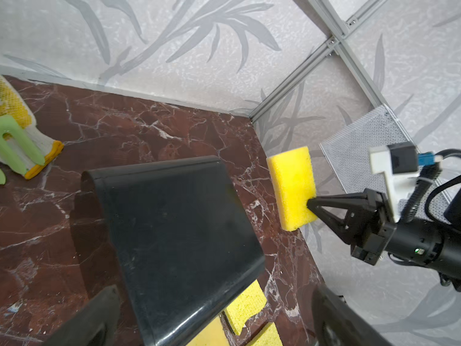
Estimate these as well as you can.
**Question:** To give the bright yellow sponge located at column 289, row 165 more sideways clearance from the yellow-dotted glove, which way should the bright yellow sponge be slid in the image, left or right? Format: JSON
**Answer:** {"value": "right"}

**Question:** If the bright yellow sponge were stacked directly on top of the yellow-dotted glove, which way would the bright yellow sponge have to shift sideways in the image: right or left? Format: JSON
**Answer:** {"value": "left"}

